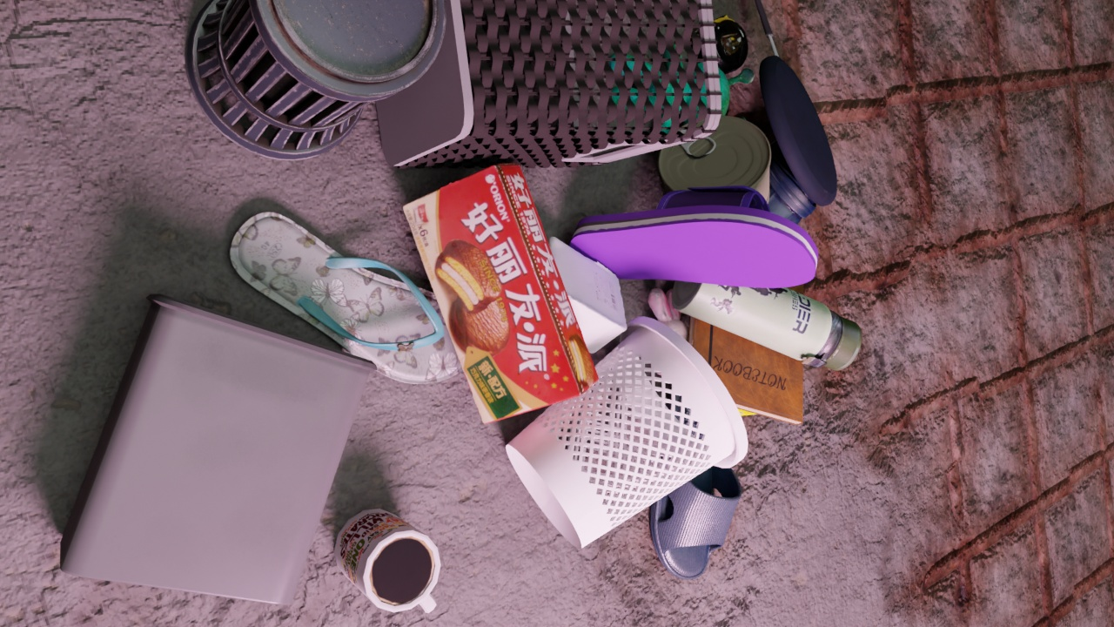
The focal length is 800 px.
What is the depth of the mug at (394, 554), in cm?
77.6
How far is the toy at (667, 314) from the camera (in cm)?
98.0
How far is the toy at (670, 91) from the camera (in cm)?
96.9
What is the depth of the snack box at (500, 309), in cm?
79.4
